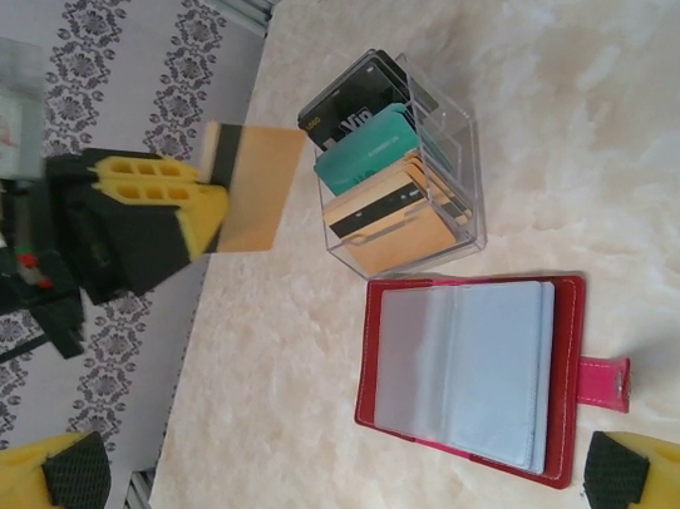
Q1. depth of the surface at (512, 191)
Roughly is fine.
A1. 30 cm

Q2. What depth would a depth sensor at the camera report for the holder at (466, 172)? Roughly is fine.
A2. 32 cm

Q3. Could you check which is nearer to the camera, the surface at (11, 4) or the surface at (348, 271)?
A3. the surface at (348, 271)

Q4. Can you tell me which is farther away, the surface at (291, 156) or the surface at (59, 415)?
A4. the surface at (59, 415)

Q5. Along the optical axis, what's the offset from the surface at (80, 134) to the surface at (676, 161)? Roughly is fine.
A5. -44 cm

